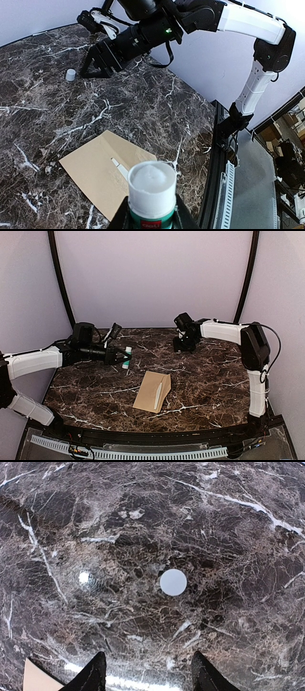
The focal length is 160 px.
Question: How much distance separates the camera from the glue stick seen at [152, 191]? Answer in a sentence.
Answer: That's 2.3in.

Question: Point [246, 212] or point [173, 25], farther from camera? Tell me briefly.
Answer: Looks like point [246, 212].

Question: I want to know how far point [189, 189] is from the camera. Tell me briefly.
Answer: Roughly 14.4in.

